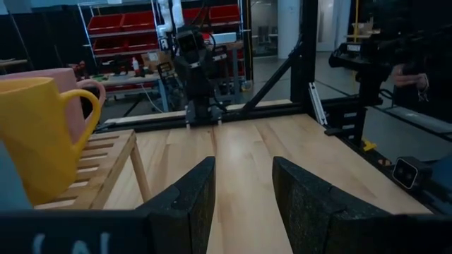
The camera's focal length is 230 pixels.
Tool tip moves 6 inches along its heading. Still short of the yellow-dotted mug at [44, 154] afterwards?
no

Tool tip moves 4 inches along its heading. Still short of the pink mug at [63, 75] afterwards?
yes

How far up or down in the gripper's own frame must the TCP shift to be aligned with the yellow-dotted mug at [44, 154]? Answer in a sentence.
The up/down offset of the yellow-dotted mug at [44, 154] from the tool axis, in the gripper's own frame, is 0.028 meters down.

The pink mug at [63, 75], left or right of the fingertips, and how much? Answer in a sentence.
Lining my fingers up with the pink mug at [63, 75] takes a sideways move of 0.198 meters to the left.

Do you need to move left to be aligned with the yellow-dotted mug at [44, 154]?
yes

